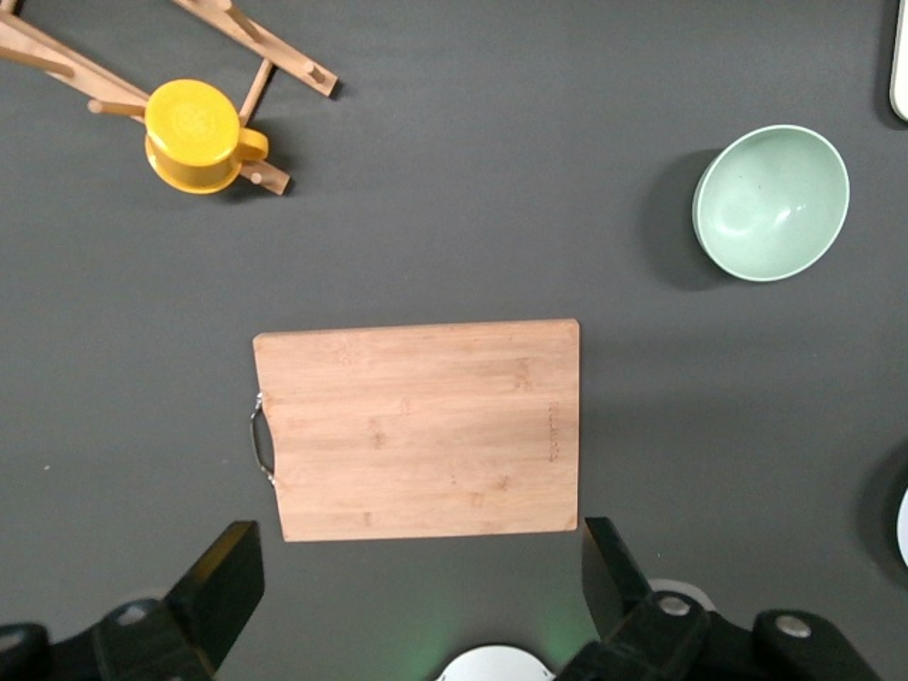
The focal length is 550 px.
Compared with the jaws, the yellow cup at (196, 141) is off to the left.
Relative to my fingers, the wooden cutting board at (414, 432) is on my left.
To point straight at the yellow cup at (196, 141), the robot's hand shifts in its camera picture up.
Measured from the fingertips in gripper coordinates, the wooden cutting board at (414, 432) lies 3.6 cm to the left, 6.5 cm down and 41.5 cm forward.
